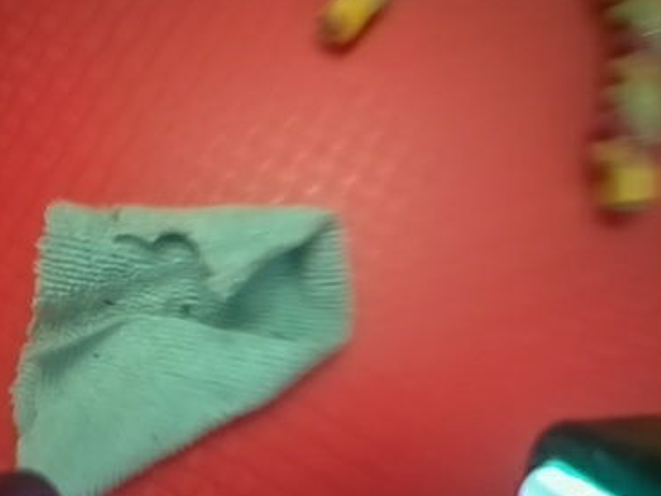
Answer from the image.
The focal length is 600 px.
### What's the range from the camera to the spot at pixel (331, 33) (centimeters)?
20 cm.

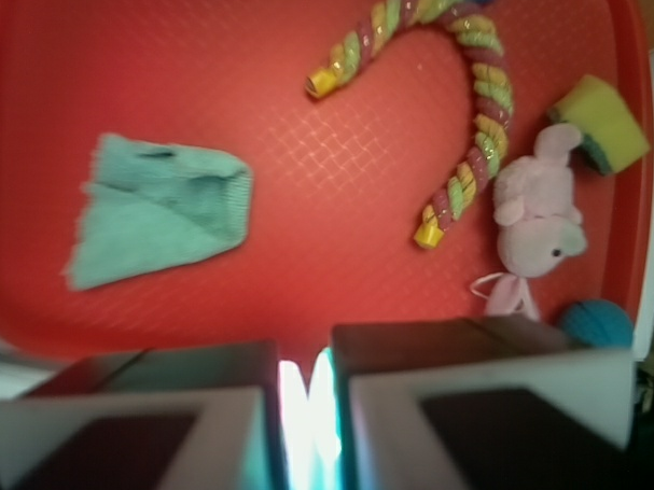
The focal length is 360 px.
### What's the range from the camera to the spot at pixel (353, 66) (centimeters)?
19 cm.

